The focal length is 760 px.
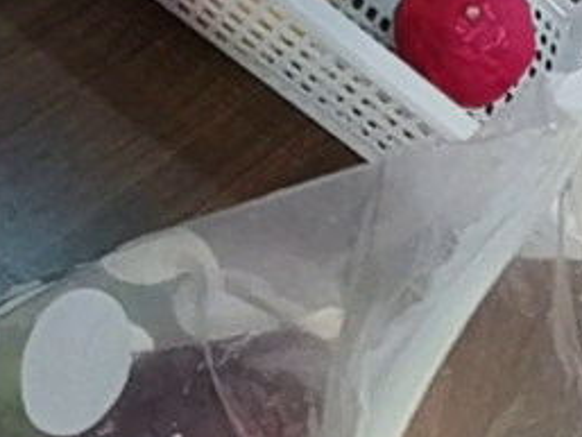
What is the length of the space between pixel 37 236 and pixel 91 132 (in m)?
0.051

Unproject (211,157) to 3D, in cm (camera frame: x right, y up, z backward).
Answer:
(-3.5, 2.7, -33.4)

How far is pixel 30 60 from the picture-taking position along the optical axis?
0.308 m

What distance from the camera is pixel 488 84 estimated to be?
13.60 inches

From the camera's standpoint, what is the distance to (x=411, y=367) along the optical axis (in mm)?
94

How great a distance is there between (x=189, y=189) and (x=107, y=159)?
0.037 meters

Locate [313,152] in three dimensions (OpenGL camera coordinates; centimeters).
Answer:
(1.1, 3.1, -35.9)

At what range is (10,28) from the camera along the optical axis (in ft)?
1.006

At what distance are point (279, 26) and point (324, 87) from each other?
0.039 metres

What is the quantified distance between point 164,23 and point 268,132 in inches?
2.77

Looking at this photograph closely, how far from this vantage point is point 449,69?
0.342 metres

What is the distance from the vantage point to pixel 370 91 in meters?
0.291

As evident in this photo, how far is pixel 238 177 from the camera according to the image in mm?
338

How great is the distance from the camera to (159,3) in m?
0.344

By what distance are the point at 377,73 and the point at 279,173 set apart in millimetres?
104

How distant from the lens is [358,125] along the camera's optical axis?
0.330 metres

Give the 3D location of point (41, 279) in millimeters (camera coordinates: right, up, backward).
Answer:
(-97, -25, -286)
